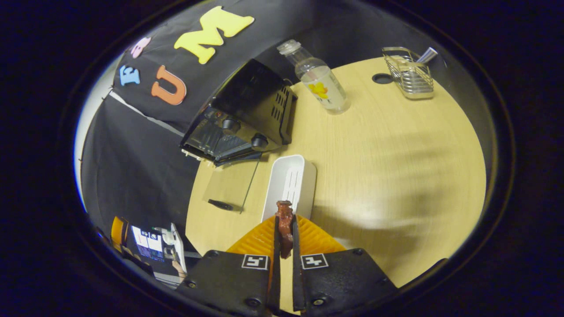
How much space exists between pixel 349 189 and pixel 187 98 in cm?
95.0

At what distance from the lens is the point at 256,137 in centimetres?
25.4

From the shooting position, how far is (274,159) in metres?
0.32

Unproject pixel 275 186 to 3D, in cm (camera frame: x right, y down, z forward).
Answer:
(-1.1, 4.6, 23.4)

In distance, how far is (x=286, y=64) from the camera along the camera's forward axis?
1.480ft

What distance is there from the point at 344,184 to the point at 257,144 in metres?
0.17

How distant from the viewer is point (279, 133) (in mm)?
276

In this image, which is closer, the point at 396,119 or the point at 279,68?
the point at 396,119

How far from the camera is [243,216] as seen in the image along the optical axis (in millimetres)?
314

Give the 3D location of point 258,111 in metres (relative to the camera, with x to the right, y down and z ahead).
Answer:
(-0.043, -0.107, 0.242)

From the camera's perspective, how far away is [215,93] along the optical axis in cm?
18.9

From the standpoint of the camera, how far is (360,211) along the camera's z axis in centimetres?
16.2

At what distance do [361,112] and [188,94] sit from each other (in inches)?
34.35

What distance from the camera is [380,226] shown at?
0.433 feet

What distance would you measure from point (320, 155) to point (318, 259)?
0.21 metres

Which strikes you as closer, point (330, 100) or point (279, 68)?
point (330, 100)

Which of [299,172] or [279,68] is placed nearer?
[299,172]

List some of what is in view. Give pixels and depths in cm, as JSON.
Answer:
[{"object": "white tray", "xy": [291, 182], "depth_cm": 24.3}, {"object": "food", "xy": [284, 220], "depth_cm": 12.0}]
